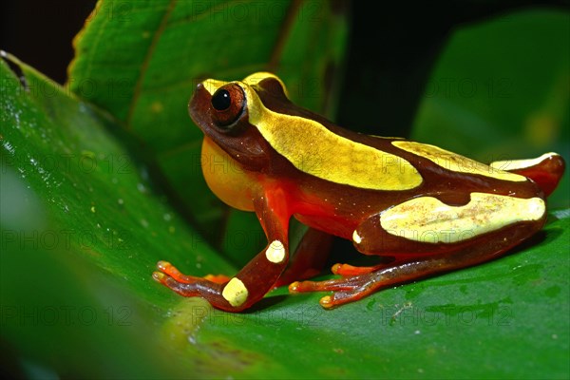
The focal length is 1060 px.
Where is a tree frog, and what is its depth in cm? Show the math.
Pixel: (350, 198)
Opposite edges: (204, 175), (543, 223)
Span in the image = √((543 - 204)² + (223 - 175)²) = 342 px
True span ≈ 3.2 cm
Depth = focal length × true span / span in the image = 1060 × 3.2 / 342 = 9.9 cm
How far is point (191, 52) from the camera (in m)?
0.113
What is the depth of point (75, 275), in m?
0.075
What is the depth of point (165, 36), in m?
0.111
